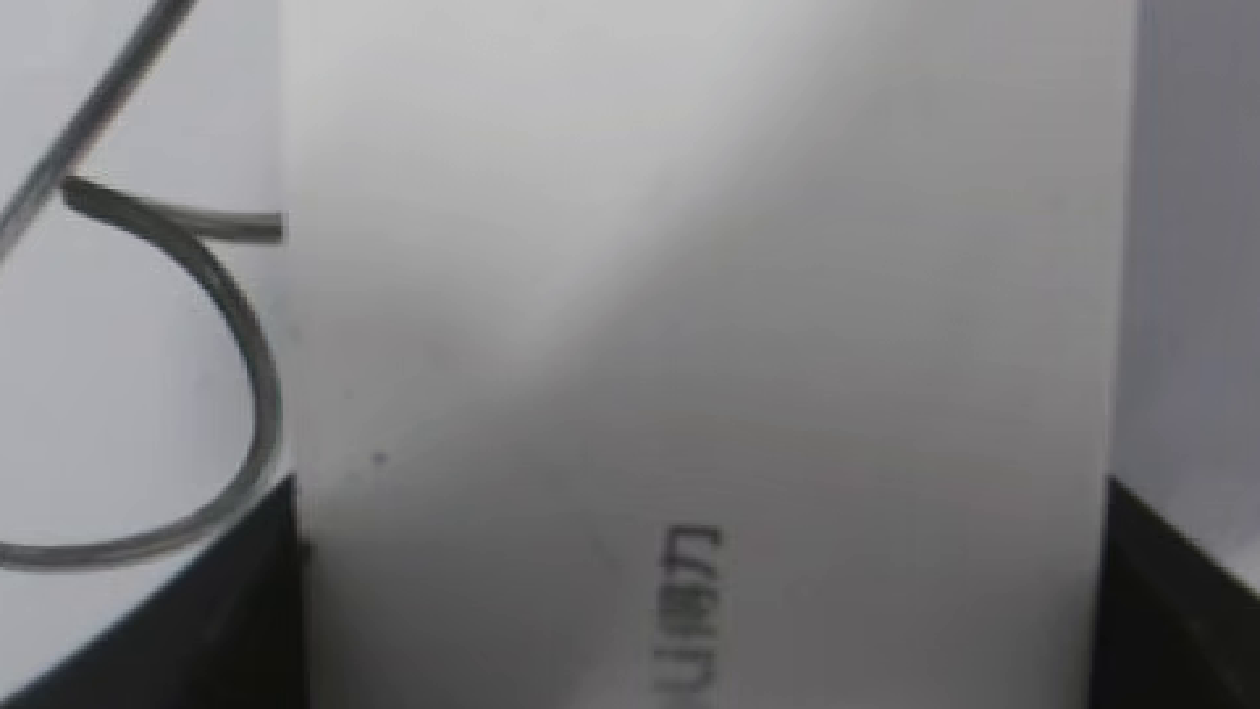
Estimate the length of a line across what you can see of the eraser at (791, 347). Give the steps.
Real size ≈ 6.1 cm
Endpoints: (290, 347), (1114, 347)
Apparent size = 1114 - 290 = 824 px
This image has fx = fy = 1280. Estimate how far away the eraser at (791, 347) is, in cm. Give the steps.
Depth = focal length * real size / apparent size = 1280 * 6.1 / 824 = 9.5 cm
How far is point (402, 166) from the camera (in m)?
0.093
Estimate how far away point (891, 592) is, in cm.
9.6
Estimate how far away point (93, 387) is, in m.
0.171
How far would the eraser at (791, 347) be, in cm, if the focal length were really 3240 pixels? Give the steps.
Depth = focal length * real size / apparent size = 3240 * 6.1 / 824 = 24.0 cm
